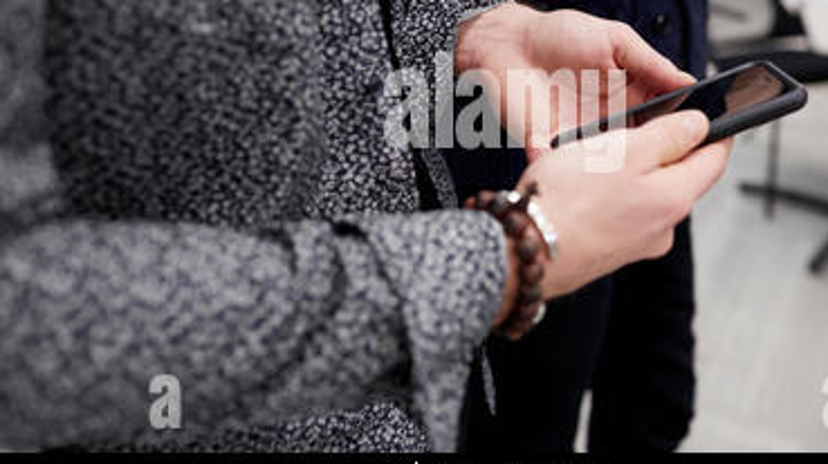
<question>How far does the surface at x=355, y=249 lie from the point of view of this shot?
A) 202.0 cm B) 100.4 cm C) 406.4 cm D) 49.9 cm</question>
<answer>D) 49.9 cm</answer>
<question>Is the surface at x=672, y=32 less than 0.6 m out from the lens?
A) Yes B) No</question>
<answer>B) No</answer>
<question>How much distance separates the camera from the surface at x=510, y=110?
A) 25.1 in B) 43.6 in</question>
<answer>A) 25.1 in</answer>
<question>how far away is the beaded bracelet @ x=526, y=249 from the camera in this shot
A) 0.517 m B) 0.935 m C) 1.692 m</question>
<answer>A) 0.517 m</answer>
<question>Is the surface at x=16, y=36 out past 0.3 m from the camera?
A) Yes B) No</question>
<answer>A) Yes</answer>
